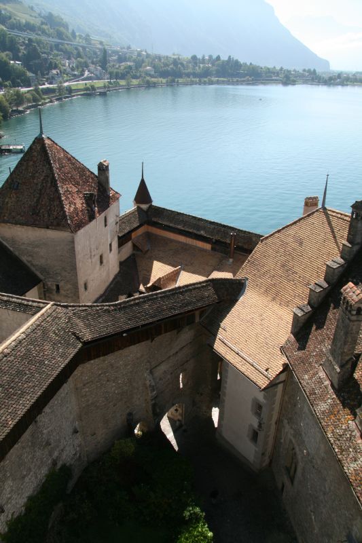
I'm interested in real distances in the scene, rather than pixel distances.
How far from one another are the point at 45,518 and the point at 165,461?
6.44 meters

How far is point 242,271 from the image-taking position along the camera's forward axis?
28.3 m

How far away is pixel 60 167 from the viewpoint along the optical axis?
29.7 metres

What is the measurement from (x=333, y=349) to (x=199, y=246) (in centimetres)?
1917

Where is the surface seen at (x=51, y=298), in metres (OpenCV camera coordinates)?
(-8.22, 1.71, 30.33)

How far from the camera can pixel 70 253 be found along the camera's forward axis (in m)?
28.8

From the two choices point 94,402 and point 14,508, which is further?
point 94,402

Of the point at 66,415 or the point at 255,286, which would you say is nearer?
the point at 66,415

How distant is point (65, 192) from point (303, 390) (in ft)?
59.7

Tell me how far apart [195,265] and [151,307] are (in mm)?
11810

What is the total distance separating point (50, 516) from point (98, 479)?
8.80ft

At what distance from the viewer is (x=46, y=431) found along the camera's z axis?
19.7 m

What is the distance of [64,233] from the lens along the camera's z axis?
2820 cm

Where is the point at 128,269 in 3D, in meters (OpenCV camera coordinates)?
(-3.95, -0.18, 35.91)

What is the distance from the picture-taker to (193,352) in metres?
27.4

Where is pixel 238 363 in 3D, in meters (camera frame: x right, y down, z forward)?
(2.83, 4.51, 23.34)

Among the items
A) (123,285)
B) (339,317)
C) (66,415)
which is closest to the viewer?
(339,317)

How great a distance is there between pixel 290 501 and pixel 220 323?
9383mm

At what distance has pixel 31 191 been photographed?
95.3ft

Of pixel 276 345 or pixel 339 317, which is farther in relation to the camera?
pixel 276 345

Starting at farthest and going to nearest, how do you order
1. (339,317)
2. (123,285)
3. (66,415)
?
1. (123,285)
2. (66,415)
3. (339,317)

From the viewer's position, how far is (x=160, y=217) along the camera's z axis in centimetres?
3847

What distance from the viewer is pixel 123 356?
23016 mm
